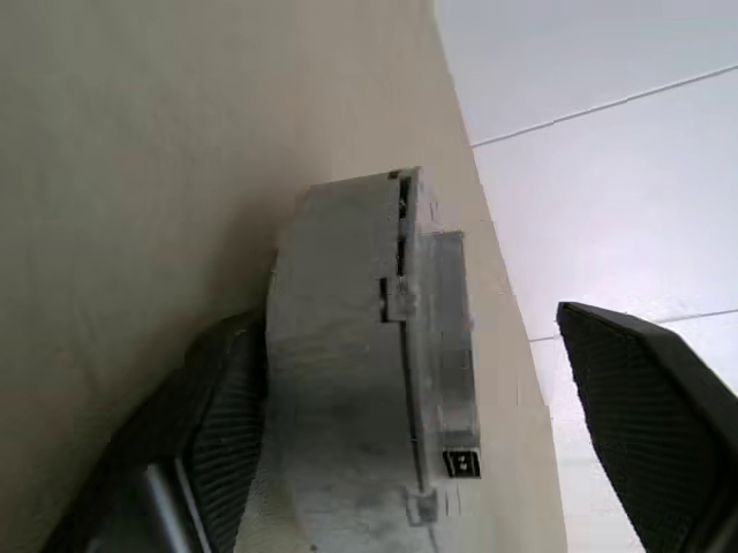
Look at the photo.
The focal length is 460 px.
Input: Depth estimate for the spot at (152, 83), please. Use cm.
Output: 8.8
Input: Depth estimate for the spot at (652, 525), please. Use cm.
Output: 6.9
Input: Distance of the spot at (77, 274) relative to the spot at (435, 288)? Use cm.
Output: 6.4
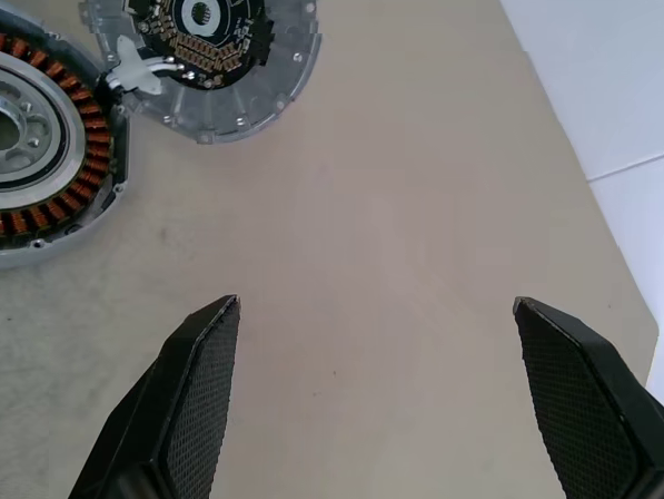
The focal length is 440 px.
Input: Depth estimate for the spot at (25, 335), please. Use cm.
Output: 14.9
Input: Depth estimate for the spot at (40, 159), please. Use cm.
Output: 14.3
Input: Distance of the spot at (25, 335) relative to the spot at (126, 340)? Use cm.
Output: 3.3
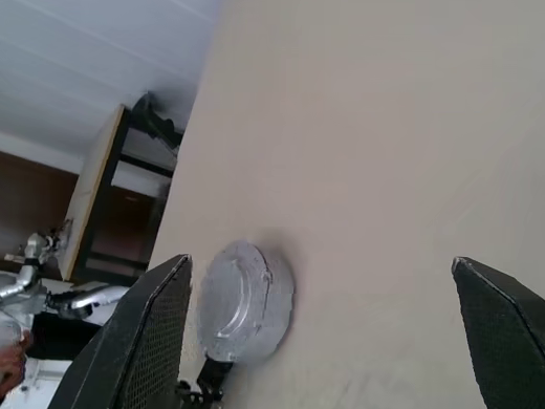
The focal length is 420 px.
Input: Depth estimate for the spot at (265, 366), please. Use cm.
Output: 30.3
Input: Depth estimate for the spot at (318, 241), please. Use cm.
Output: 29.0
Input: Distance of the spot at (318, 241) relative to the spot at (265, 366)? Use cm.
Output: 10.2
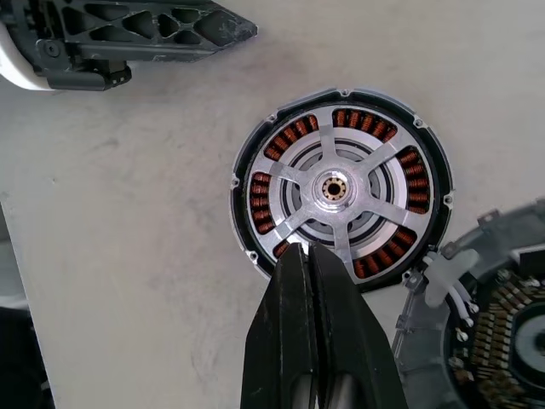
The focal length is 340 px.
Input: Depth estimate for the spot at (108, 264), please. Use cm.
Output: 19.2
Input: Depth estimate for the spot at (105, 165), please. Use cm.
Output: 20.3
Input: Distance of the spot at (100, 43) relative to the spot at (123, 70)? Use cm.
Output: 3.8
